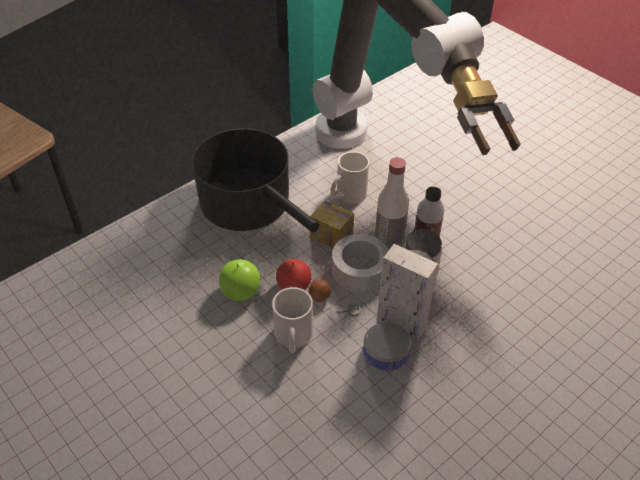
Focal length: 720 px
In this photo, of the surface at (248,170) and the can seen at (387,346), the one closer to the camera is the can seen at (387,346).
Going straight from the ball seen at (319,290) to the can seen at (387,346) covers 17 cm.
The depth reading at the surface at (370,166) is 165 cm.
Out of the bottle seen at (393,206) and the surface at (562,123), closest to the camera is the bottle seen at (393,206).
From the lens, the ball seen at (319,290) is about 135 cm away.
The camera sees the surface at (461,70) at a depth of 133 cm.
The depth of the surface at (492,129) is 174 cm.
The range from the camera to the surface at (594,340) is 132 cm.
